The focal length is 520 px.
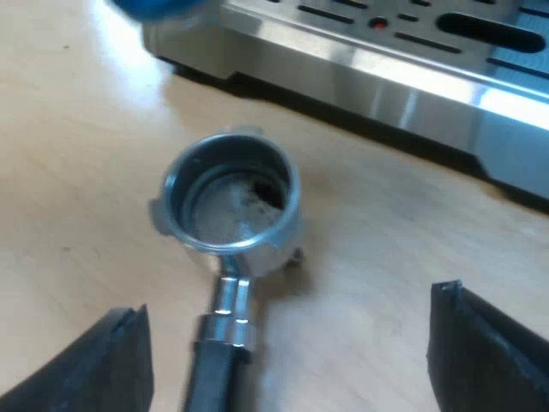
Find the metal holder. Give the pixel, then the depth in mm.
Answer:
(230, 204), 236 mm

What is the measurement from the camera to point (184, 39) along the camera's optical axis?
1.094ft

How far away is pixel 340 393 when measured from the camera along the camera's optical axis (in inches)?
8.96

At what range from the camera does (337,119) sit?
1.075 feet

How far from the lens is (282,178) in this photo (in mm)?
228

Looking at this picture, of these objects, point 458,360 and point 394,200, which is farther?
point 394,200

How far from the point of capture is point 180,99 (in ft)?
1.164

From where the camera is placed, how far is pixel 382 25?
0.290 metres

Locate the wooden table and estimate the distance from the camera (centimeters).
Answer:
(69, 172), 32.6 centimeters

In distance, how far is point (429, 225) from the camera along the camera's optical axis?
27.3 centimetres

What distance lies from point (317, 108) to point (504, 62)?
0.383 ft

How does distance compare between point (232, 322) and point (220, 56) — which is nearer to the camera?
point (232, 322)

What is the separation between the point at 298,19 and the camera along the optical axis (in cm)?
29.7

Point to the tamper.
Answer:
[154,9]

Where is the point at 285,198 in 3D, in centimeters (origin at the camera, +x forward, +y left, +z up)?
(22.8, -0.1, 0.7)

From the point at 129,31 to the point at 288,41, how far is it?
17.4cm

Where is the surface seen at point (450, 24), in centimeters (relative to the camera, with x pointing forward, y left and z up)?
(28.6, -9.1, 10.3)

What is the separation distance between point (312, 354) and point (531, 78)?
164 mm

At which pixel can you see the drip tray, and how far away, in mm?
[386, 73], 268 mm

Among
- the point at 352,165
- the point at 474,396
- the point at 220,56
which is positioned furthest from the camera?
the point at 220,56

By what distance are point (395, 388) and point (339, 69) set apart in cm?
16.3
